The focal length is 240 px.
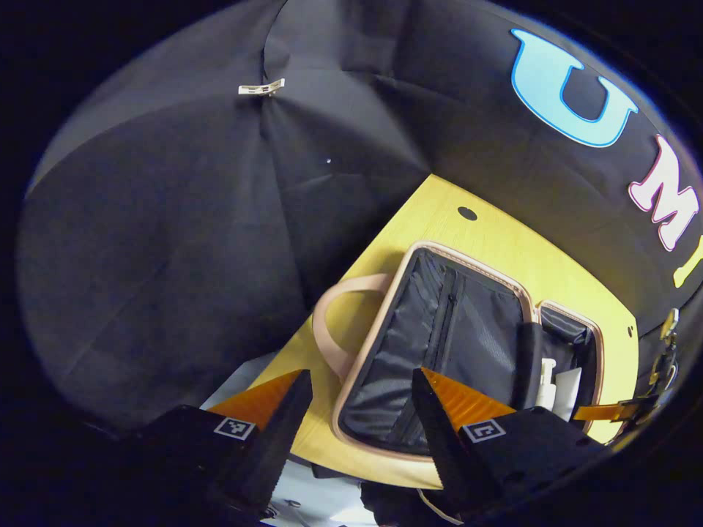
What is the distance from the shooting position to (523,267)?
0.455 m

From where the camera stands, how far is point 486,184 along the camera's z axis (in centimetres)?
54.5

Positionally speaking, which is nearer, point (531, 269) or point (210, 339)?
point (531, 269)

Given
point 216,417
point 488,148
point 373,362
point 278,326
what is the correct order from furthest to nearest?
point 278,326
point 488,148
point 373,362
point 216,417

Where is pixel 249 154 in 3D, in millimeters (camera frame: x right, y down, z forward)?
(-219, -259, 418)

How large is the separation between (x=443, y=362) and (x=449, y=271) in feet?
0.504

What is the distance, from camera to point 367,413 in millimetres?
188

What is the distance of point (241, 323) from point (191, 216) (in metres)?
0.404

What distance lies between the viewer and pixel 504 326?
27.7 cm

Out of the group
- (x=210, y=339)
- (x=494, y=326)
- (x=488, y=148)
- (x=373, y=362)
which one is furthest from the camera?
(x=210, y=339)

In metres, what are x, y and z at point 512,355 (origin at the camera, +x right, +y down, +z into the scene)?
(0.217, 0.143, 0.246)

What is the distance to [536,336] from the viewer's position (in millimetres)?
249

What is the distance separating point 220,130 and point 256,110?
0.296 ft

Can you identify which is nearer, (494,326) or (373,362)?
(373,362)

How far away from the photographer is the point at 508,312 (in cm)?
29.4

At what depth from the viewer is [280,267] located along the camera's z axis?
62.6 cm

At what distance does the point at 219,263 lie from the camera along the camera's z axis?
50.4cm

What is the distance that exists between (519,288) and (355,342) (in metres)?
0.275

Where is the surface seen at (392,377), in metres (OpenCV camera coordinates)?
(0.041, 0.136, 0.222)

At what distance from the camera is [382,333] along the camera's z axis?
247 millimetres

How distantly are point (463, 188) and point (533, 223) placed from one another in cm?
25.0

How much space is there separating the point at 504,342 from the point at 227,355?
827 millimetres

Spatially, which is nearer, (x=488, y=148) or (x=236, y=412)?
(x=236, y=412)
